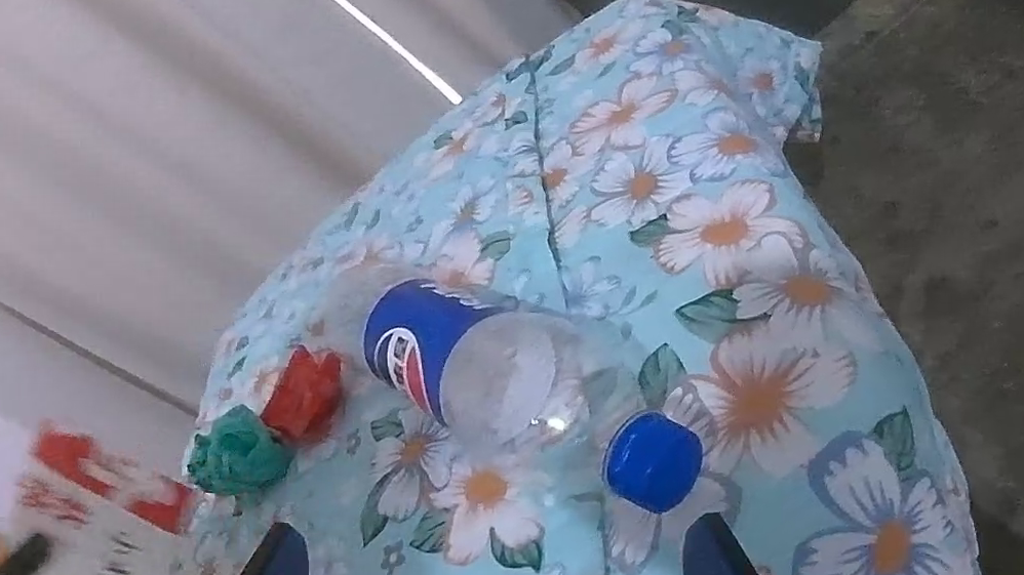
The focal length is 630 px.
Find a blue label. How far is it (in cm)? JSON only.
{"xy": [415, 326], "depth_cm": 28.1}
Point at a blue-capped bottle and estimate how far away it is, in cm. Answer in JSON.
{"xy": [535, 385], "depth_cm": 26.7}
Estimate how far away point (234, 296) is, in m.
1.389
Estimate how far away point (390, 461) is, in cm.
34.0
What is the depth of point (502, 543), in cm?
26.1
